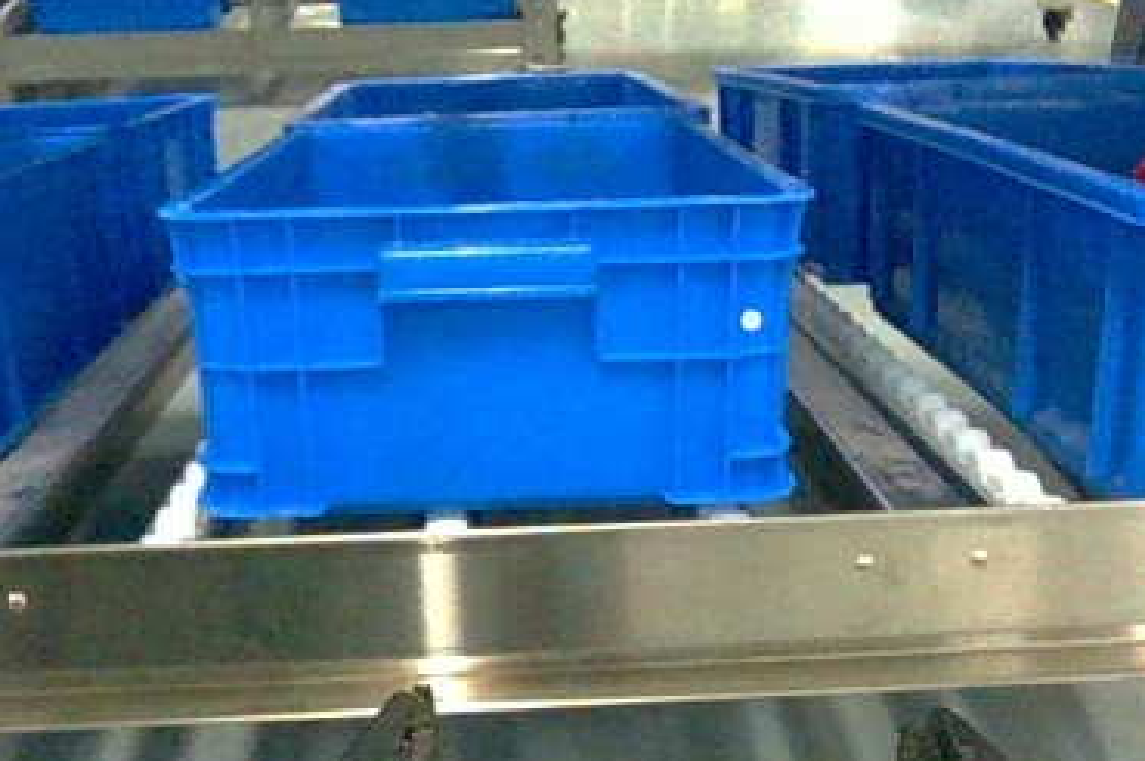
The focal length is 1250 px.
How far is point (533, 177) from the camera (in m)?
1.006
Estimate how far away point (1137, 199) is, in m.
0.586
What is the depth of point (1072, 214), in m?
0.665
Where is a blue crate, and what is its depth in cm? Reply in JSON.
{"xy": [481, 310], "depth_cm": 61.1}
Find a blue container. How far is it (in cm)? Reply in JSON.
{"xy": [796, 116], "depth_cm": 110.9}
